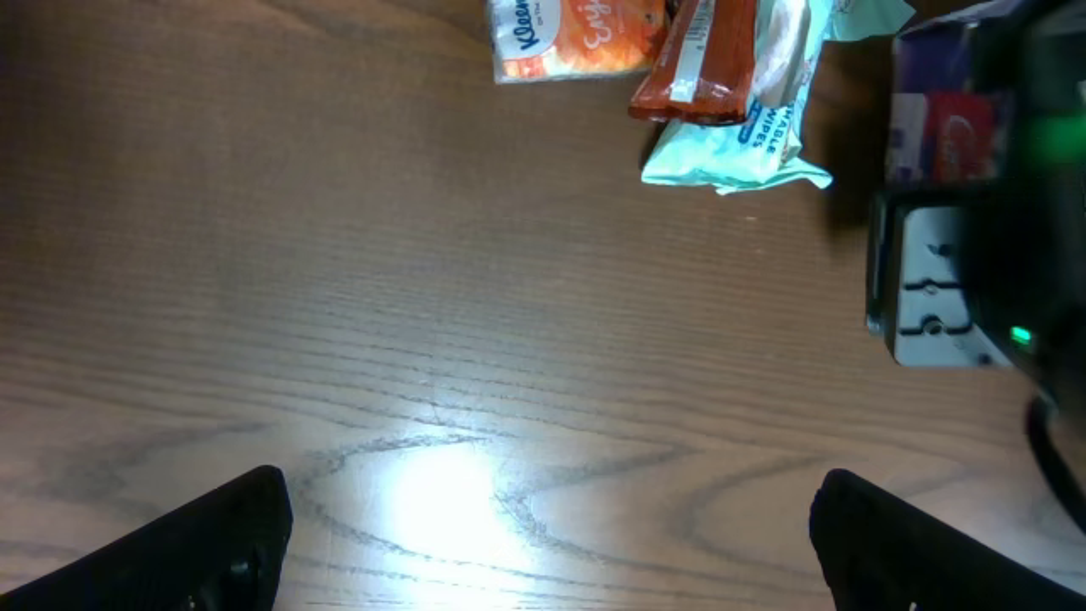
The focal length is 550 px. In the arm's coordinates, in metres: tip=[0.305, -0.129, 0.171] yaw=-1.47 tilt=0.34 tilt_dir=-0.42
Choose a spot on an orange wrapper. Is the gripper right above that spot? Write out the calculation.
Orange wrapper: at (564, 39)
Going straight down, the gripper lands at: (482, 314)
Error right in the picture ≈ 0.032 m
Error up in the picture ≈ 0.119 m
Picture right, in the arm's axes = (cos(yaw), sin(yaw)) = (cos(-1.47), sin(-1.47)) = (0.101, -0.995)
Picture up, in the arm's axes = (-sin(yaw), cos(yaw)) = (0.995, 0.101)
Move = error right × picture right + error up × picture up = 0.032 × (0.101, -0.995) + 0.119 × (0.995, 0.101) = (0.122, -0.020) m
Goal = tip + move = (0.305, -0.129) + (0.122, -0.020) = (0.427, -0.149) m
Distance to move = √(0.122² + (-0.020)²) = 0.124 m
Lined up (within 0.02 m)? 0.124 ≥ 0.02, so no
